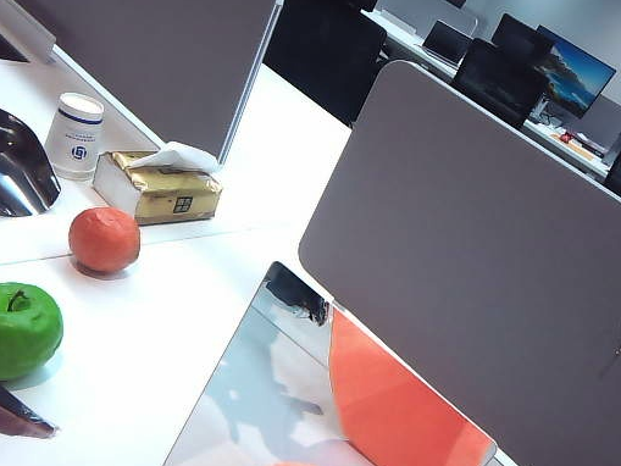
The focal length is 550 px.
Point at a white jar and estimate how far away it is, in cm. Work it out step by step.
Location: (71, 146)
Edges: (65, 177), (84, 95)
Apparent size = sqrt((84 - 65)**2 + (177 - 95)**2) = 84 px
Physical size ~ 11.3 cm
Distance from the camera = focal length * physical size / apparent size = 550 * 11.3 / 84 = 74.0 cm
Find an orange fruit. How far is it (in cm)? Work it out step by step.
Location: (104, 236)
Edges: (104, 207), (104, 272)
Apparent size = 272 - 207 = 65 px
Physical size ~ 7.2 cm
Distance from the camera = focal length * physical size / apparent size = 550 * 7.2 / 65 = 60.9 cm
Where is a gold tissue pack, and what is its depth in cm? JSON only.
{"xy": [153, 193], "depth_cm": 72.5}
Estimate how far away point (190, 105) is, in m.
0.873
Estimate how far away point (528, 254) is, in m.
0.618
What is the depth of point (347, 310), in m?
0.788
